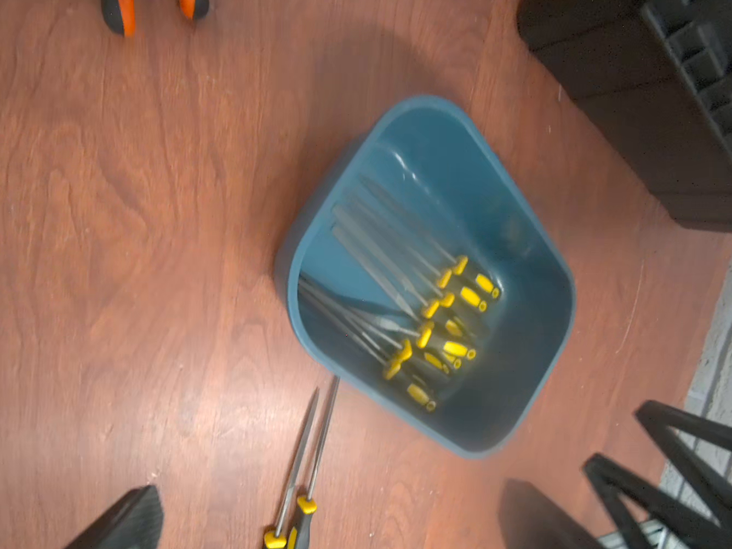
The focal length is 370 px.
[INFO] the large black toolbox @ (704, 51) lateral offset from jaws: right: 24 centimetres
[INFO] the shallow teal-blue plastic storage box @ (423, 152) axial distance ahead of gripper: 21 centimetres
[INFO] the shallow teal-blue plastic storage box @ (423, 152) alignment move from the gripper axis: right: 6 centimetres / up: 5 centimetres
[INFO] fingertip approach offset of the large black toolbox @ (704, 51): 22 centimetres
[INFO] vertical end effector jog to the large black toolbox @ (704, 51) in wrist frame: up: 11 centimetres
